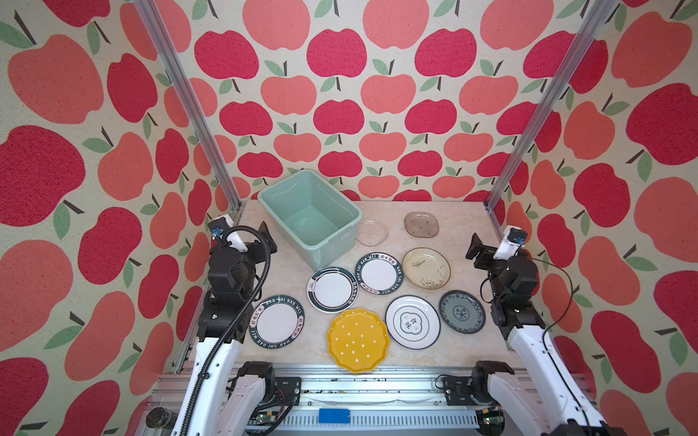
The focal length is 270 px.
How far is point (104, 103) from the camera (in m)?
0.595
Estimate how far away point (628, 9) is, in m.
0.656
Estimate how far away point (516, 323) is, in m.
0.549
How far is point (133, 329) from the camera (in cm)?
68.1
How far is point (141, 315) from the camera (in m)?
0.710
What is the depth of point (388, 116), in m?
0.975
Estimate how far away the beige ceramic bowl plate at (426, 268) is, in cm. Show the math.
Physical span ≈ 15.7 cm
Edges: (421, 288), (431, 249)
Apparent span = √((431 − 421)² + (288 − 249)²) = 40 px
Distance = focal length × physical span ÷ apparent span = 270 × 15.7 ÷ 40 = 106.0 cm
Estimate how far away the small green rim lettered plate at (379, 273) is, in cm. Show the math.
Physical span ≈ 17.8 cm
Edges: (355, 273), (403, 273)
Apparent span = 403 − 355 = 48 px
Distance = focal length × physical span ÷ apparent span = 270 × 17.8 ÷ 48 = 100.1 cm
